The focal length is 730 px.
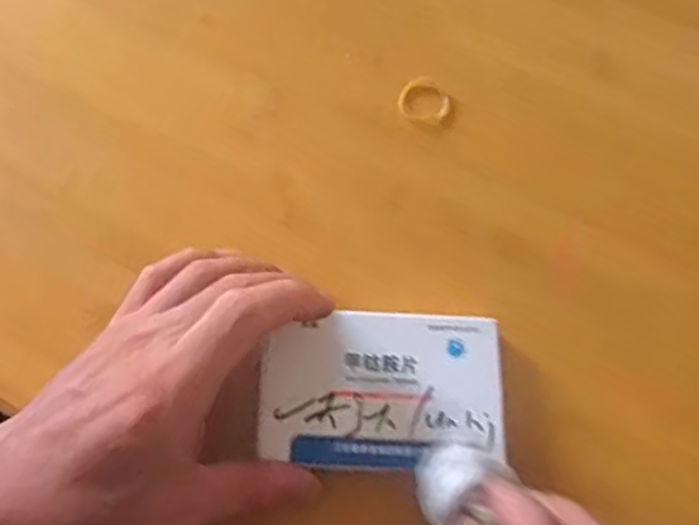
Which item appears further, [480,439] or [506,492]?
[480,439]

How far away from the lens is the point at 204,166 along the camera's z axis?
1.338 feet

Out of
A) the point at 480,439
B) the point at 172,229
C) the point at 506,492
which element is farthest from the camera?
the point at 172,229

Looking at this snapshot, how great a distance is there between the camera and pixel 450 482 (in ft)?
1.08

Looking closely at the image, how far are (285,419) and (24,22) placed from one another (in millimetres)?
282

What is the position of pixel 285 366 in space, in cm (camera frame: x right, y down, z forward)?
(-3.2, 4.8, 36.3)

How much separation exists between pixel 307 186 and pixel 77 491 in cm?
19.2

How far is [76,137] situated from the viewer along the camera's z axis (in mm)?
405

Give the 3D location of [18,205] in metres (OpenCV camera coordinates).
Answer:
(-0.185, -0.032, 0.394)

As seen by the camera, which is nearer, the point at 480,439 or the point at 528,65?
the point at 480,439

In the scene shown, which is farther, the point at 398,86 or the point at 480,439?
the point at 398,86

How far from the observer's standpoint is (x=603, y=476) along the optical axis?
1.258 feet

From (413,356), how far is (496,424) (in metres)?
0.05

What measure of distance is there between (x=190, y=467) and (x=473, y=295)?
0.17 meters

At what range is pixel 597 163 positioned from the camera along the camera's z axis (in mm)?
423

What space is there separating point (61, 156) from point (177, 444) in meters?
0.19

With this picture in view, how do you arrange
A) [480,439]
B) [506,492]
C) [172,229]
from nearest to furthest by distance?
[506,492], [480,439], [172,229]

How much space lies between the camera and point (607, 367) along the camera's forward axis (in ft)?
1.30

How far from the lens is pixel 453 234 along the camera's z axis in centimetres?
41.3

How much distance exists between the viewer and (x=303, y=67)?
0.42 meters

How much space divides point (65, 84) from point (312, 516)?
0.27m

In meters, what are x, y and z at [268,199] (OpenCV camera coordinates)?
(-0.046, -0.036, 0.406)

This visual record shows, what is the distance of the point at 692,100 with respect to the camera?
42.9 cm
